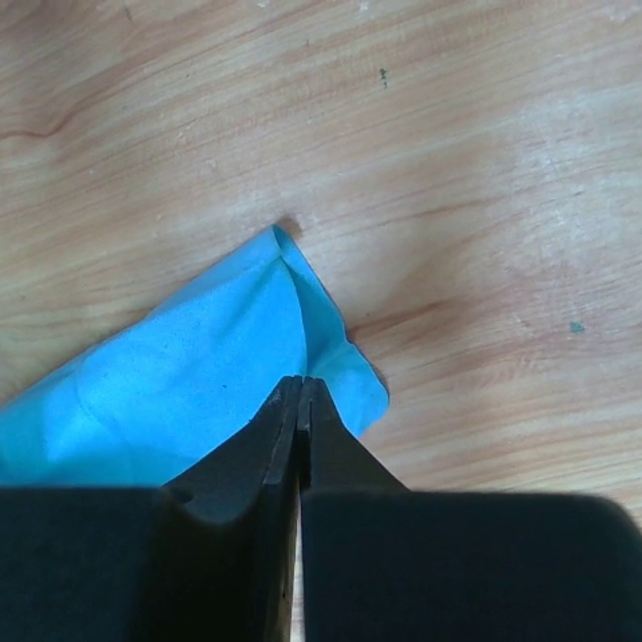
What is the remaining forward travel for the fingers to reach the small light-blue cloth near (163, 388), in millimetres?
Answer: I'd say 14 mm.
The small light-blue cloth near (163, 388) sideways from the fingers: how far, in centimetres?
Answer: 4.3 cm left, approximately.
